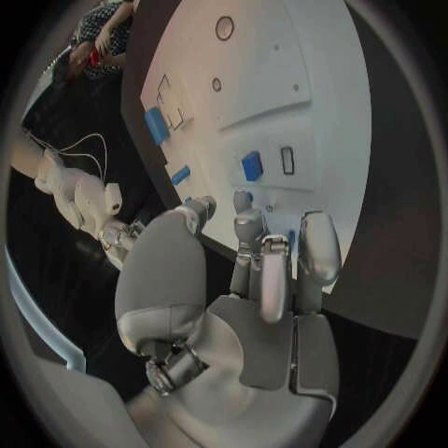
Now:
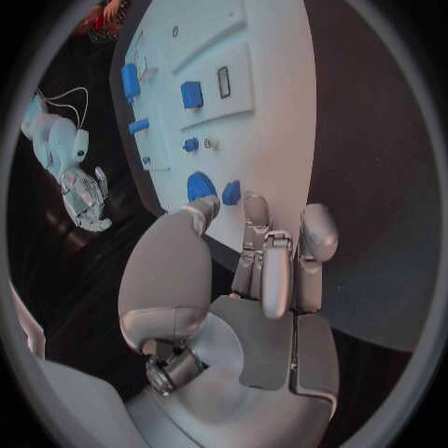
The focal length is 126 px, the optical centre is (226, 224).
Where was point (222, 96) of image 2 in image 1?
[285, 172]
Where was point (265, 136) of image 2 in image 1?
[322, 209]
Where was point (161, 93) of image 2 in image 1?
[204, 147]
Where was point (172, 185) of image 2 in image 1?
[219, 224]
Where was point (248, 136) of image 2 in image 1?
[307, 206]
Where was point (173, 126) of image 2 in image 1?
[222, 180]
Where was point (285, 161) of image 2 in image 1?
[336, 227]
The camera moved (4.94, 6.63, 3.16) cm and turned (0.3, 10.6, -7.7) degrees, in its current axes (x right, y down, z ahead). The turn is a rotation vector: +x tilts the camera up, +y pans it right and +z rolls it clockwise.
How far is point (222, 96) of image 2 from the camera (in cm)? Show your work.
Same point in image 1: (285, 172)
Lens distortion: too large to triangulate
Depth by eye ≈ 10.1 cm
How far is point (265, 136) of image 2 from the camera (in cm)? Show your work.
Same point in image 1: (322, 209)
Lens distortion: too large to triangulate
Depth by eye ≈ 10.4 cm
